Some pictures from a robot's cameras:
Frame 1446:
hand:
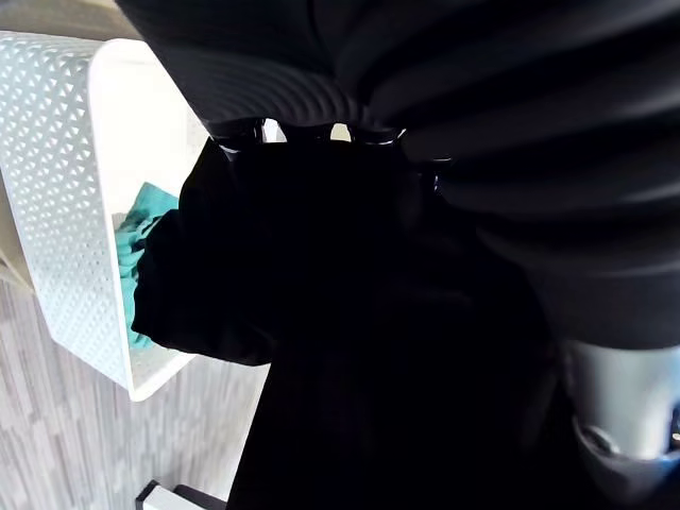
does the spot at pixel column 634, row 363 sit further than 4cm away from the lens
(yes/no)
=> yes
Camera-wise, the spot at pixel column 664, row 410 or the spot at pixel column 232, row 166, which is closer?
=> the spot at pixel column 664, row 410
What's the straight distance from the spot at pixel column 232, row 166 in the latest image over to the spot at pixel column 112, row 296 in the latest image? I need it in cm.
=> 24cm
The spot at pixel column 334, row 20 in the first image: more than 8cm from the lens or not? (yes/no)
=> no
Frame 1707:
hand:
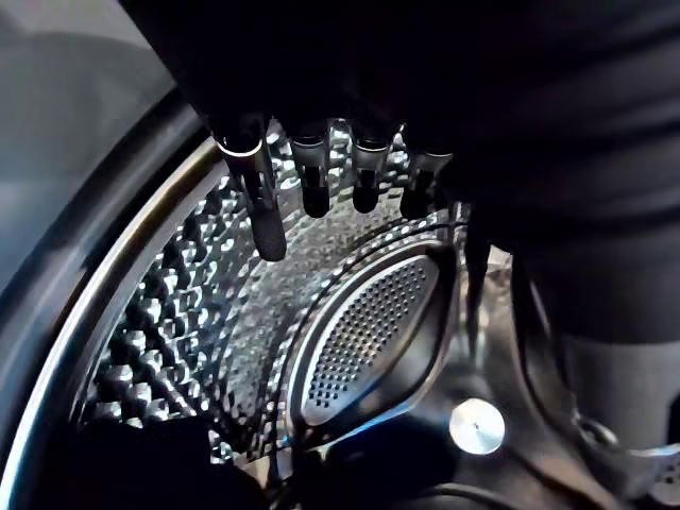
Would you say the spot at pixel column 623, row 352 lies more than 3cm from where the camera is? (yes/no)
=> yes
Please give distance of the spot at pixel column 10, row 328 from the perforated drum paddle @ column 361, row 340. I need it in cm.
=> 43cm
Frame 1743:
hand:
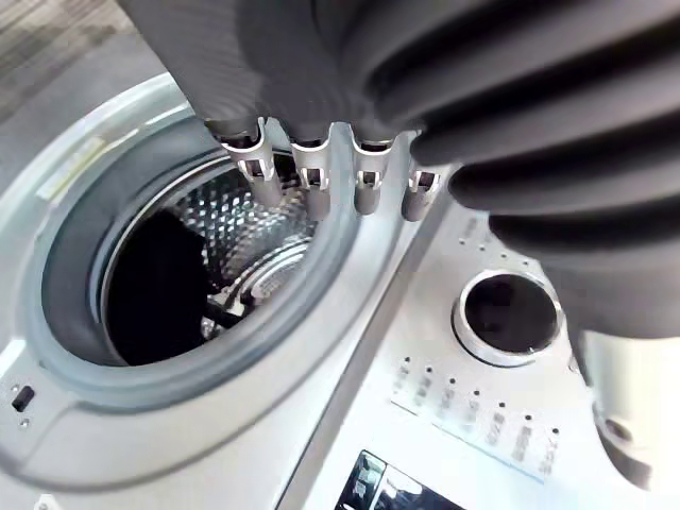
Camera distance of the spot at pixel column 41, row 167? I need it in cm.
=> 35cm
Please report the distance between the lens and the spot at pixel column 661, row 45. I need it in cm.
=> 4cm
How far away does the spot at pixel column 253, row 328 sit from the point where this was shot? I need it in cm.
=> 22cm
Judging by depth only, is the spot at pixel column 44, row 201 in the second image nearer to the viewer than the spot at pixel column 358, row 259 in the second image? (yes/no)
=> yes
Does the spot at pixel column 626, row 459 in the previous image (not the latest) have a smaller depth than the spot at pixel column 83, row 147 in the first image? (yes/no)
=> yes
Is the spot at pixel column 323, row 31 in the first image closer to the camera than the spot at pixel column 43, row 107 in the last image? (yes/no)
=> yes
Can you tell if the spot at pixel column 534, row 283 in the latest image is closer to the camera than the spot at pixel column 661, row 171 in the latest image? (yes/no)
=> no
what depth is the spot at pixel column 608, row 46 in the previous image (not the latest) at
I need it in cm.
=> 4cm
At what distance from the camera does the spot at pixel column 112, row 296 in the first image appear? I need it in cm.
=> 30cm
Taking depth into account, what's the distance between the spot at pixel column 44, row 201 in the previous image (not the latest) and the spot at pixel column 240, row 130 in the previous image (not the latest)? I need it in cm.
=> 10cm
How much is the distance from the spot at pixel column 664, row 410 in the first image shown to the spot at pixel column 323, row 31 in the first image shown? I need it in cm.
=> 12cm
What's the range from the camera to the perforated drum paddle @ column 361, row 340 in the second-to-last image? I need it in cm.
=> 51cm
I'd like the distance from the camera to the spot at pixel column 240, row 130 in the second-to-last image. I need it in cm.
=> 8cm
